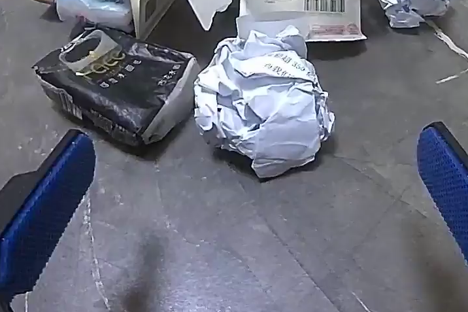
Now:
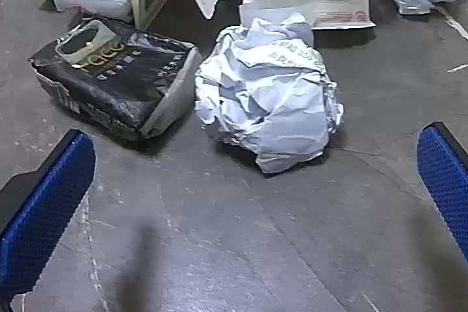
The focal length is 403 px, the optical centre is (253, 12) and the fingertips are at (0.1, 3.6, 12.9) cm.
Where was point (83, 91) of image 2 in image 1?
[86, 98]
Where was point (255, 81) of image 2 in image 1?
[252, 90]
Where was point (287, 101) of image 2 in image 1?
[281, 109]
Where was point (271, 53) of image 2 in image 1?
[266, 64]
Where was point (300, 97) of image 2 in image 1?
[294, 105]
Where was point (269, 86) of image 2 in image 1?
[265, 95]
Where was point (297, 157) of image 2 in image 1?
[291, 162]
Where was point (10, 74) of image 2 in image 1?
[11, 81]
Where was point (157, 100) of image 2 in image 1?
[158, 107]
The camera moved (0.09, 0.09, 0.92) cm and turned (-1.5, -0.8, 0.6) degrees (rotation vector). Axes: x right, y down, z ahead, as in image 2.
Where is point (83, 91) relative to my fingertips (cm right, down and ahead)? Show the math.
Same point in image 1: (86, 98)
Lens distortion: noticeable, but triangulation still works here
Without the rotation = (86, 98) rotated by (1.5, 0.8, -0.6) degrees = (94, 88)
Shift in x = 94 - 83 = 11 px
Pixels from centre = 94 - 253 = -159 px
Depth = (focal length * move right - pixels from centre * move ahead) / shift = (403 * 0.09 - (-159) * 0.92) / 11 = (36.27 - (-146.28)) / 11 = 182.55 / 11 = 16.6 cm
Right of the camera ~ -7.6 cm
Down from the camera ~ 3.5 cm
From the fingertips = (right, down, depth) - fingertips = (-7.6, 3.5, 16.6) - (0.1, 3.6, 12.9) = (-7.7, -0.1, 3.7) cm
Between the fingers? no
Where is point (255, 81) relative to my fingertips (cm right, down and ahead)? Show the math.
Same point in image 1: (252, 90)
Lens distortion: small
Without the rotation = (252, 90) rotated by (1.5, 0.8, -0.6) degrees = (258, 79)
Shift in x = 258 - 255 = 3 px, too small to triangulate
Estimated depth ~ 15.4 cm
Right of the camera = (x - centre x) * depth / focal length = (255 - 253) * 15.4 / 403 = 0.1 cm
Down from the camera = (y - centre y) * depth / focal length = (81 - 12) * 15.4 / 403 = 2.6 cm
From the fingertips = (right, down, depth) - fingertips = (0.1, 2.6, 15.4) - (0.1, 3.6, 12.9) = (0.0, -1.0, 2.5) cm
Between the fingers? no
